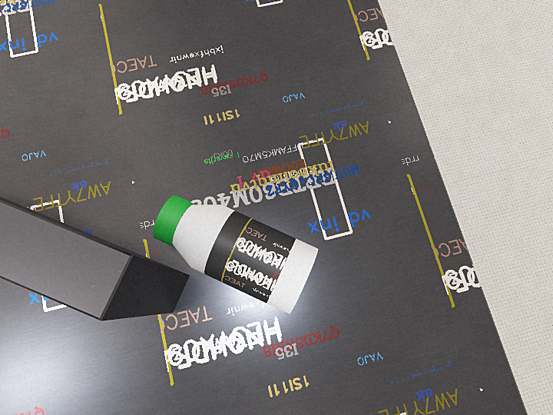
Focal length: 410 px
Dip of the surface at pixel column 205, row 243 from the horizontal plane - 16 deg
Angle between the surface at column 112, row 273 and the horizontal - 0 deg
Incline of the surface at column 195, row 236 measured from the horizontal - 27 deg
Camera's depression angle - 77 deg
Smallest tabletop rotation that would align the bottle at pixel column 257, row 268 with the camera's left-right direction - 25 deg
